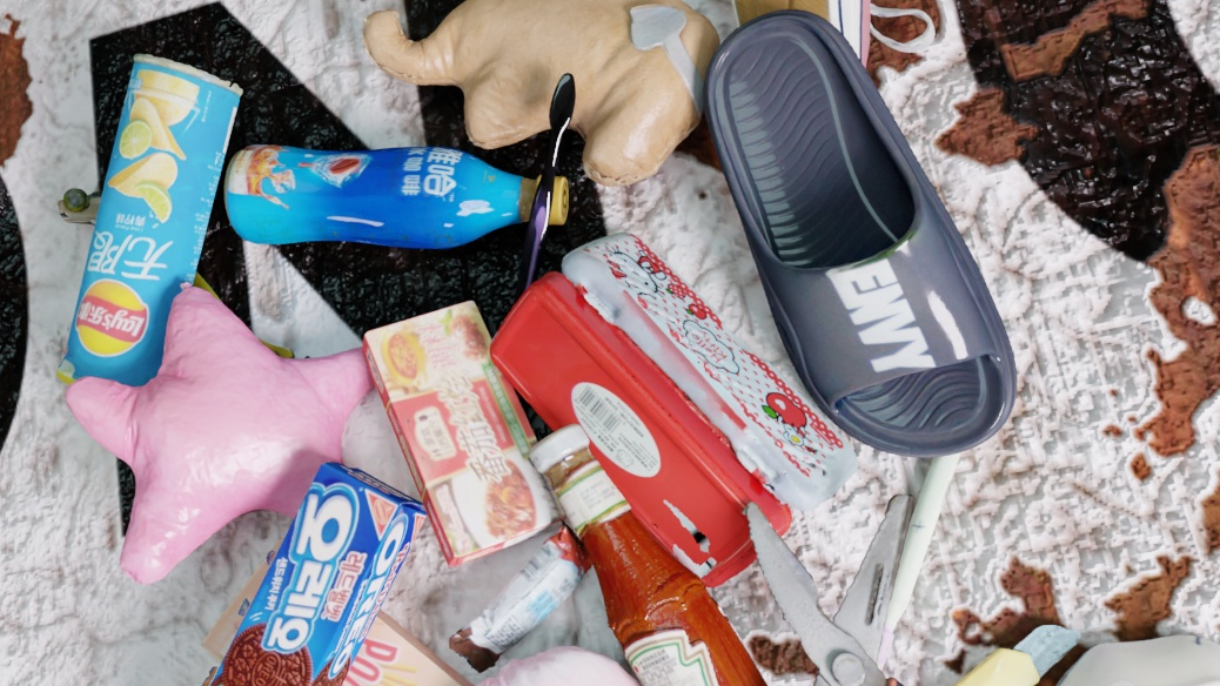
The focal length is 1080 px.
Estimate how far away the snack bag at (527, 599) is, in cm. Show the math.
Edges: (580, 545), (467, 660)
Actual span across the line of sight ≈ 9.4 cm
Apparent span = √((580 - 467)² + (660 - 545)²) = 161 px
Distance from the camera = focal length · actual span / apparent span = 1080 · 9.4 / 161 = 63.1 cm
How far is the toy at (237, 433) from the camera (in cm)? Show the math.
Edges: (123, 569), (360, 350)
Actual span across the line of sight ≈ 19.8 cm
Apparent span = √((360 - 123)² + (569 - 350)²) = 323 px
Distance from the camera = focal length · actual span / apparent span = 1080 · 19.8 / 323 = 66.2 cm
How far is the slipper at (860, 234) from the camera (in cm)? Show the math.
Edges: (742, 25), (956, 454)
Actual span across the line of sight ≈ 26.0 cm
Apparent span = √((956 - 742)² + (454 - 25)²) = 479 px
Distance from the camera = focal length · actual span / apparent span = 1080 · 26.0 / 479 = 58.6 cm
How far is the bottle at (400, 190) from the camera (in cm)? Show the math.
Edges: (225, 192), (535, 196)
Actual span across the line of sight ≈ 19.9 cm
Apparent span = √((535 - 225)² + (196 - 192)²) = 310 px
Distance from the camera = focal length · actual span / apparent span = 1080 · 19.9 / 310 = 69.3 cm
